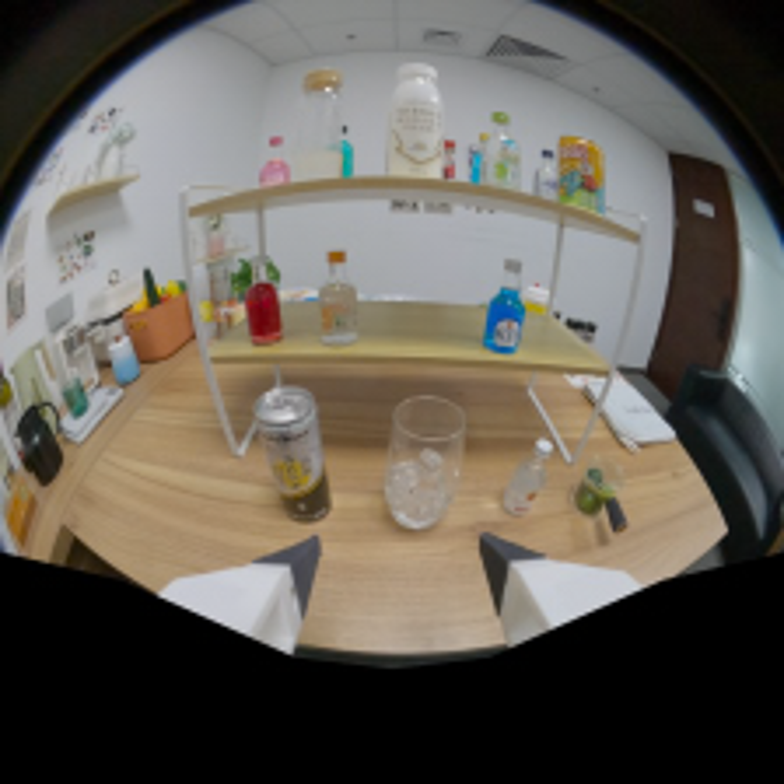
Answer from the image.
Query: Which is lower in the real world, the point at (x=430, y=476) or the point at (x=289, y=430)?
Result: the point at (x=430, y=476)
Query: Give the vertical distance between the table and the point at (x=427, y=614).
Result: 0.000 m
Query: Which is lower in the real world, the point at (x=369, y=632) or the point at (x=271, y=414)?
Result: the point at (x=369, y=632)
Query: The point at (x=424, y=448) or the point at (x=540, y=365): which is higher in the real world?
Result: the point at (x=540, y=365)
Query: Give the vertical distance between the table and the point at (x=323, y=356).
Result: 0.157 m
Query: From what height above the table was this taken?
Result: 0.291 m
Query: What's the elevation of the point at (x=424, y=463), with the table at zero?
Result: 0.112 m
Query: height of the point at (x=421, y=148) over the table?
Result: 0.361 m
